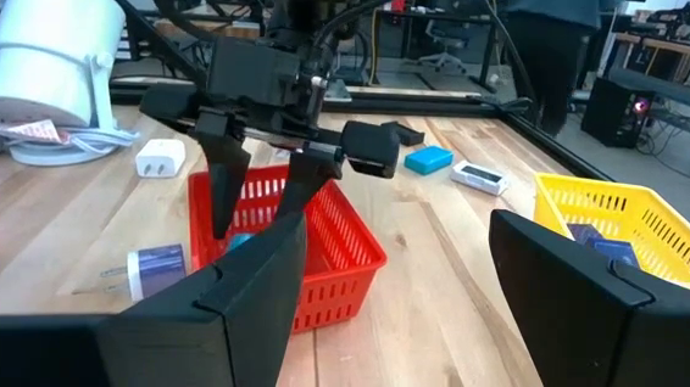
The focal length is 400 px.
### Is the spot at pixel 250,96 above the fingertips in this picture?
Yes.

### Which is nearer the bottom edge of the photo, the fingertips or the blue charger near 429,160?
The fingertips are closer to the bottom edge than the blue charger near 429,160.

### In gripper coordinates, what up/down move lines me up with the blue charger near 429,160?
The TCP, moving up or down in the gripper's own frame to center on the blue charger near 429,160, needs to go 11.6 cm down.

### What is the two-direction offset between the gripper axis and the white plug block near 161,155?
The gripper should go 23.4 cm to the left and 8.4 cm down.

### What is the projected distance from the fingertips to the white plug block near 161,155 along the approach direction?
Close to 30.4 cm.

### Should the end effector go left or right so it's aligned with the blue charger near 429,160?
Right, I think.

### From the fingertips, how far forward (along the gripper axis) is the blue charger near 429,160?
The blue charger near 429,160: 37.8 cm.

